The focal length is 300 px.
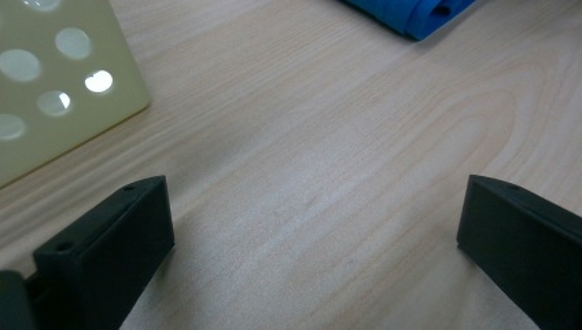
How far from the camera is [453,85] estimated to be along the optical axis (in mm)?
136

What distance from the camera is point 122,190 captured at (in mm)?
73

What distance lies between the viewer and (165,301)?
0.282ft

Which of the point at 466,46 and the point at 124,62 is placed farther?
the point at 466,46

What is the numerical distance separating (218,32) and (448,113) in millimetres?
119

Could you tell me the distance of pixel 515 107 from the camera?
0.129 metres

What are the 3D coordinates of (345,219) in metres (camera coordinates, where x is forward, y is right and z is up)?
(0.101, 0.018, -0.018)

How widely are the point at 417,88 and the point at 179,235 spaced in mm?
116

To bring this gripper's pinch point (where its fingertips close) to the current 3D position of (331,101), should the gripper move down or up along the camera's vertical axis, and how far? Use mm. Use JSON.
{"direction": "up", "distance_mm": 35}

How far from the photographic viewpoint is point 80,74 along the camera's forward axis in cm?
9.6

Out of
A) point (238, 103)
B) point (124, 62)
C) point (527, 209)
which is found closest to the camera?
point (527, 209)

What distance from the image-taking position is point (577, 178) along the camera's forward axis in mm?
110

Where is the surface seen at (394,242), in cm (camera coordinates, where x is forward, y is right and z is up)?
(9.6, 3.4, -2.5)

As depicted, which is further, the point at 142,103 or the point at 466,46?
the point at 466,46

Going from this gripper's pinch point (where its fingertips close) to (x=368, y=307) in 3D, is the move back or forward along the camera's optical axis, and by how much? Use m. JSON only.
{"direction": "back", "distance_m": 0.028}

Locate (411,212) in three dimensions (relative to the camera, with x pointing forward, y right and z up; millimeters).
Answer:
(102, 41, -16)

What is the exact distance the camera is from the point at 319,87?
0.440ft

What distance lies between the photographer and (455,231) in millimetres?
99

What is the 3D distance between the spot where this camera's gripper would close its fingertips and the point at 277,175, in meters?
0.015

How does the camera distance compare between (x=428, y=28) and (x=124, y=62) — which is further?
(x=428, y=28)

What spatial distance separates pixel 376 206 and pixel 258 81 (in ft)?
0.249

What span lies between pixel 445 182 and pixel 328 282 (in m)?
0.057

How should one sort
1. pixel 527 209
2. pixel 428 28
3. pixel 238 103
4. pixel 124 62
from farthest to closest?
pixel 428 28, pixel 238 103, pixel 124 62, pixel 527 209

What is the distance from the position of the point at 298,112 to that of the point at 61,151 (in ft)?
0.300

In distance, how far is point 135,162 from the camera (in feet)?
0.366

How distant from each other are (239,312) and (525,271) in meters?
0.072

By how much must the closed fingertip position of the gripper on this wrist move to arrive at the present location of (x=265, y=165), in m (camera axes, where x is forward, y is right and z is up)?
(-0.002, -0.019, 0.007)
